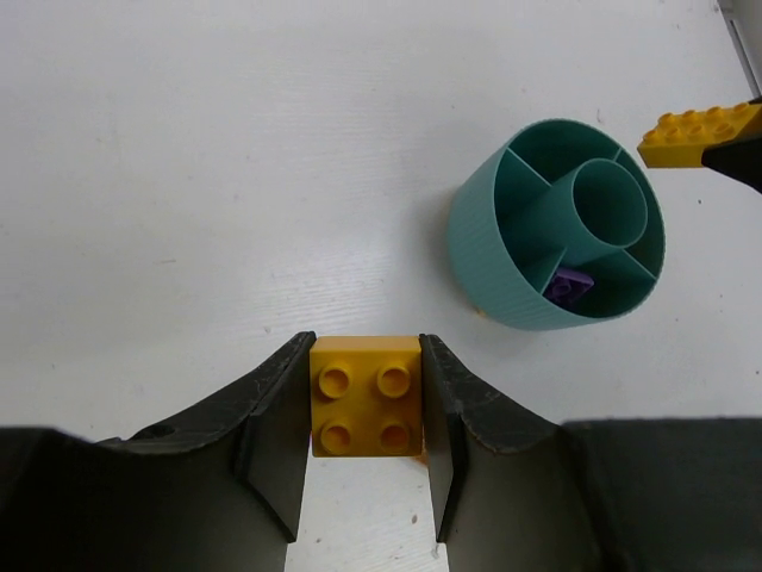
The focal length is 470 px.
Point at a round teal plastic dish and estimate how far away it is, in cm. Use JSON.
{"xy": [560, 205], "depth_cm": 30.2}
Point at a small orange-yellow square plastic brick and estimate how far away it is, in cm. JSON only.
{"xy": [363, 378], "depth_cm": 12.9}
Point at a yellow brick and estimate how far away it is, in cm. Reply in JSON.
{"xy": [675, 143], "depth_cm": 28.8}
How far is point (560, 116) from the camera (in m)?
0.469
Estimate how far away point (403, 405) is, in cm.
13.0
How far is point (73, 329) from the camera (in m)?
0.295
